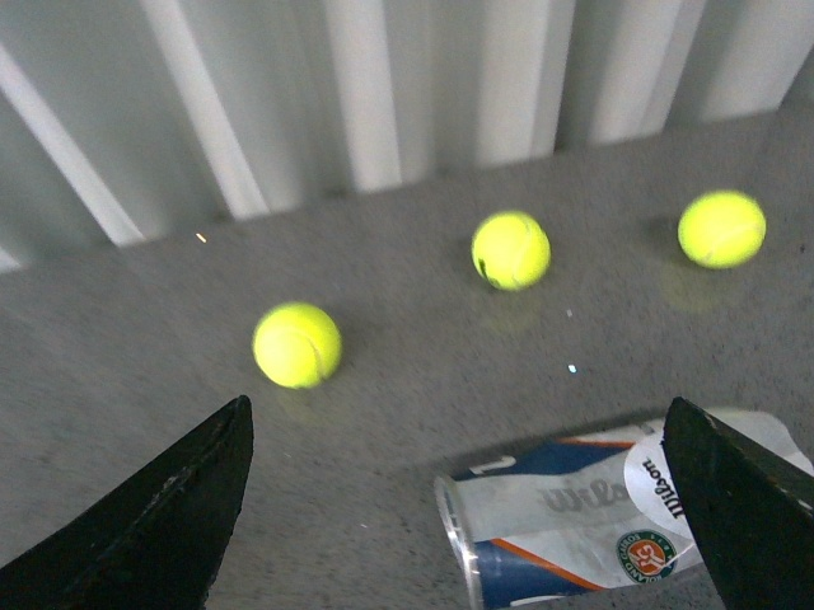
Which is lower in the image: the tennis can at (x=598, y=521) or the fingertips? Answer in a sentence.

The tennis can at (x=598, y=521) is lower in the image.

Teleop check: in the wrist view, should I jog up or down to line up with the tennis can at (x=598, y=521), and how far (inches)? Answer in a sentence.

In the gripper frame, the vertical correction needed to align with the tennis can at (x=598, y=521) is 6.8 inches down.

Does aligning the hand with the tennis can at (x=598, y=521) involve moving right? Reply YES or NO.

YES

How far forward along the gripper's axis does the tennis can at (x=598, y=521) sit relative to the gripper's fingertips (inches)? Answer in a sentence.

Along the tool axis, the tennis can at (x=598, y=521) sits beyond the tool tip by 4.3 inches.

